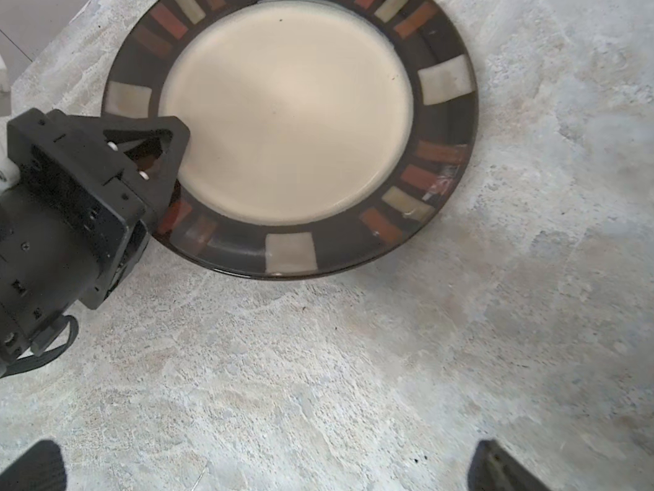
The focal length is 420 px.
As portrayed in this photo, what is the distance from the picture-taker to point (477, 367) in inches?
9.19

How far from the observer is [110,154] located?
0.545ft

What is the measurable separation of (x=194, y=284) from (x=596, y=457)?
219 millimetres

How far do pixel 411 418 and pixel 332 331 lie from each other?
2.18 inches

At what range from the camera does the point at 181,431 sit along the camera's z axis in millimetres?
230

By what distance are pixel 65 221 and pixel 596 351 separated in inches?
10.21

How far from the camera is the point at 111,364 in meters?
0.243

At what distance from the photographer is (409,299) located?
244 mm

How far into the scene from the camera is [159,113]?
255 mm

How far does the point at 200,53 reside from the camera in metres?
0.273

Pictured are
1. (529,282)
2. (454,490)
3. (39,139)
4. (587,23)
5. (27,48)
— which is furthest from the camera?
(27,48)

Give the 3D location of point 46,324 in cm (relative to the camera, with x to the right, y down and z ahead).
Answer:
(-12.1, 3.2, 16.2)

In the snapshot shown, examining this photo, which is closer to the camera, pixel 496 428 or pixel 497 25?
pixel 496 428

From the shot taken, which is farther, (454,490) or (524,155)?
(524,155)

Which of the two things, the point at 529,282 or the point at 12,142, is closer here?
the point at 12,142

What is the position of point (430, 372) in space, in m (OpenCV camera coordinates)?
(0.050, 0.062, 0.234)

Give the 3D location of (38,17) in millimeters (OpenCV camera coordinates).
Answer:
(-284, -210, 357)

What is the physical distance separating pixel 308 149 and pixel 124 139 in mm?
111

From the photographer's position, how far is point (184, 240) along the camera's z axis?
22.2 cm

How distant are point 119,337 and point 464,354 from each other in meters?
0.201

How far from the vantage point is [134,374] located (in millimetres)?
241

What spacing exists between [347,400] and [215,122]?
17.7 cm

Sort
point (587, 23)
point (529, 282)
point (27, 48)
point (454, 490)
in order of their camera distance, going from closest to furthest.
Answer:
point (454, 490) → point (529, 282) → point (587, 23) → point (27, 48)
